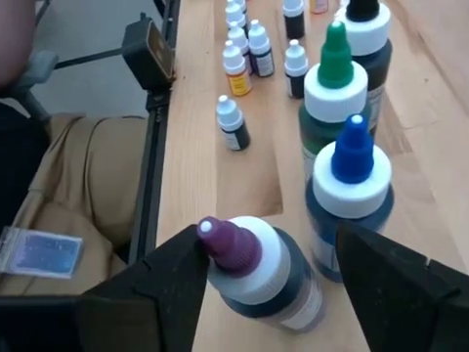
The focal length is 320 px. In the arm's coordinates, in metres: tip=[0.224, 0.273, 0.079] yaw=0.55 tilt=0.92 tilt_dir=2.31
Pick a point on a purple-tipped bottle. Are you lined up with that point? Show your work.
Purple-tipped bottle: pixel (256, 269)
Where the gripper would land if lowered vertically: (274, 233)
Error right in the picture ≈ -0.006 m
Error up in the picture ≈ -0.012 m
Picture right, in the arm's axes = (cos(yaw), sin(yaw)) = (cos(0.55), sin(0.55)) = (0.853, 0.523)
Picture up, in the arm's axes = (-sin(yaw), cos(yaw)) = (-0.523, 0.853)
Move = error right · picture right + error up · picture up = -0.006 · (0.853, 0.523) + (-0.012) · (-0.523, 0.853) = (0.001, -0.013) m
Goal = tip + move = (0.224, 0.273) + (0.001, -0.013) = (0.225, 0.260) m
Distance to move = √(0.001² + (-0.013)²) = 0.013 m
Lined up (within 0.02 m)? 0.013 < 0.02, so yes
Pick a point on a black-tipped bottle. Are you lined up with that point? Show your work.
Black-tipped bottle: pixel (365, 28)
Where the gripper would land if lowered vertically: (274, 233)
Error right in the picture ≈ 0.049 m
Error up in the picture ≈ 0.100 m
Picture right, in the arm's axes = (cos(yaw), sin(yaw)) = (cos(0.55), sin(0.55)) = (0.853, 0.523)
Picture up, in the arm's axes = (-sin(yaw), cos(yaw)) = (-0.523, 0.853)
Move = error right · picture right + error up · picture up = 0.049 · (0.853, 0.523) + 0.100 · (-0.523, 0.853) = (-0.011, 0.111) m
Goal = tip + move = (0.224, 0.273) + (-0.011, 0.111) = (0.213, 0.384) m
Distance to move = √((-0.011)² + 0.111²) = 0.112 m
Lined up (within 0.02 m)? 0.112 ≥ 0.02, so no
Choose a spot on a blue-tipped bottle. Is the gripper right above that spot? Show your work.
Blue-tipped bottle: pixel (349, 211)
Where the gripper would land if lowered vertically: (274, 233)
Error right in the picture ≈ 0.027 m
Error up in the picture ≈ 0.012 m
Picture right, in the arm's axes = (cos(yaw), sin(yaw)) = (cos(0.55), sin(0.55)) = (0.853, 0.523)
Picture up, in the arm's axes = (-sin(yaw), cos(yaw)) = (-0.523, 0.853)
Move = error right · picture right + error up · picture up = 0.027 · (0.853, 0.523) + 0.012 · (-0.523, 0.853) = (0.017, 0.024) m
Goal = tip + move = (0.224, 0.273) + (0.017, 0.024) = (0.241, 0.297) m
Distance to move = √(0.017² + 0.024²) = 0.029 m
Lined up (within 0.02 m)? 0.029 ≥ 0.02, so no
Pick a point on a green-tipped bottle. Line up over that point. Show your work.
Green-tipped bottle: pixel (334, 93)
Where the gripper would land if lowered vertically: (274, 233)
Error right in the picture ≈ 0.029 m
Error up in the picture ≈ 0.059 m
Picture right, in the arm's axes = (cos(yaw), sin(yaw)) = (cos(0.55), sin(0.55)) = (0.853, 0.523)
Picture up, in the arm's axes = (-sin(yaw), cos(yaw)) = (-0.523, 0.853)
Move = error right · picture right + error up · picture up = 0.029 · (0.853, 0.523) + 0.059 · (-0.523, 0.853) = (-0.006, 0.065) m
Goal = tip + move = (0.224, 0.273) + (-0.006, 0.065) = (0.218, 0.338) m
Distance to move = √((-0.006)² + 0.065²) = 0.065 m
Already lined up (within 0.02 m)? 0.065 ≥ 0.02, so no
